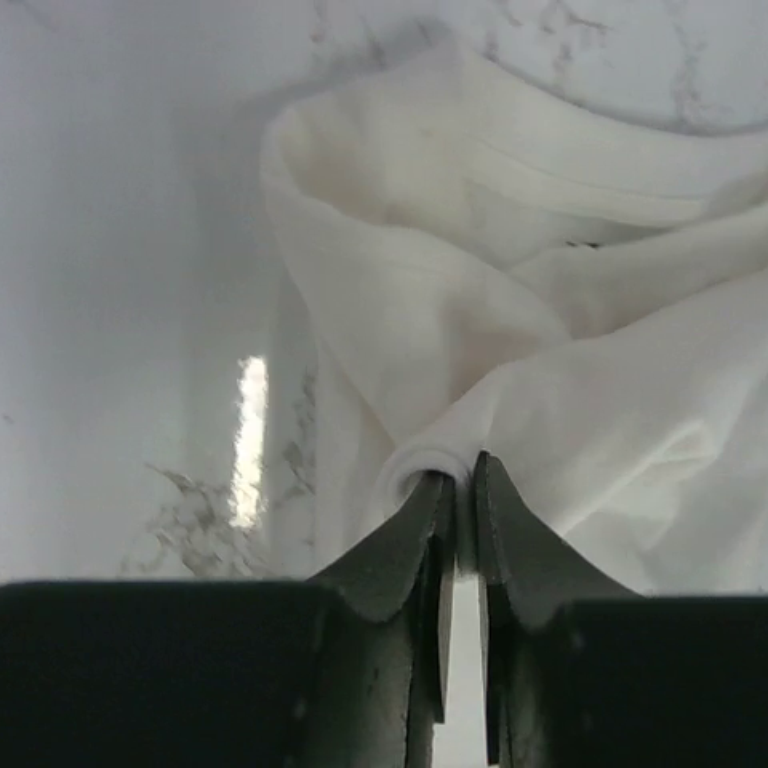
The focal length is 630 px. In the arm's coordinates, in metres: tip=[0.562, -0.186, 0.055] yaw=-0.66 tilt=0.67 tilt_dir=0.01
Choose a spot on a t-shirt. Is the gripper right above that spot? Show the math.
T-shirt: at (589, 320)
Where the gripper would land: (401, 406)
Gap right in the image: about 0.078 m
Gap up in the image: about 0.004 m
Image right, in the arm's axes = (cos(yaw), sin(yaw)) = (cos(-0.66), sin(-0.66)) = (0.790, -0.613)
Image up, in the arm's axes = (-sin(yaw), cos(yaw)) = (0.613, 0.790)
Move = gap right * image right + gap up * image up = 0.078 * (0.790, -0.613) + 0.004 * (0.613, 0.790) = (0.064, -0.045) m
Target = tip + move = (0.562, -0.186) + (0.064, -0.045) = (0.626, -0.231) m
Distance to move = sqrt(0.064^2 + (-0.045)^2) = 0.078 m
Lined up (within 0.02 m)? 0.078 >= 0.02, so no
